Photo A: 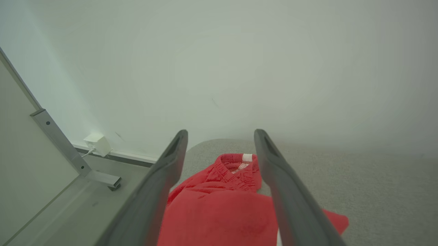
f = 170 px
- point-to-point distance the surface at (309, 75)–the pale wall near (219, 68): 206 mm.
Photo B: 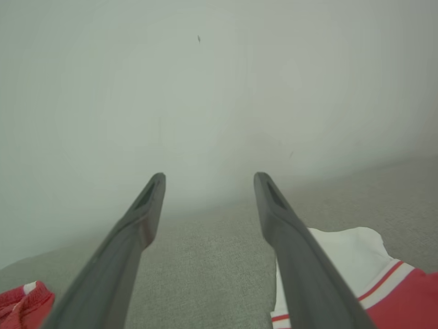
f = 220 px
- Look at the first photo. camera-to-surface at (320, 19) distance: 307 mm.
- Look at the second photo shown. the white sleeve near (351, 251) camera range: 277 mm.
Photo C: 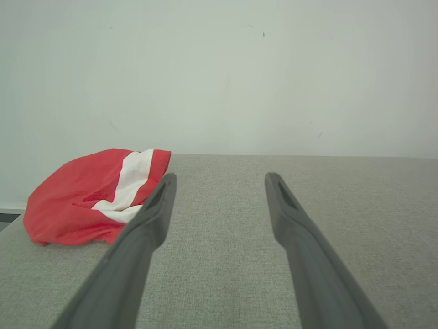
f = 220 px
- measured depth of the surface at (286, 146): 640 mm.
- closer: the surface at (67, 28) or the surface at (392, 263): The surface at (392, 263).
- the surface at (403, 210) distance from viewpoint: 297 mm.
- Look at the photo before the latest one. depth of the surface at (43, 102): 329 mm.
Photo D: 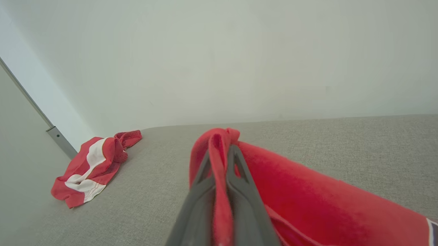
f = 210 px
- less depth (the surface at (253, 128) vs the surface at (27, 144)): The surface at (253, 128).
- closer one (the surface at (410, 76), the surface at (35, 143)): The surface at (410, 76).
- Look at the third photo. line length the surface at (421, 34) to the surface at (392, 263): 605 mm.
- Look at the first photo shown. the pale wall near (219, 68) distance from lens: 410 mm.
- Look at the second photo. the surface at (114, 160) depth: 400 mm.
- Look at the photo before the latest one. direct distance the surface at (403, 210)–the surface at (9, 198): 1049 mm.
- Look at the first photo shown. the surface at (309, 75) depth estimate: 360 mm.
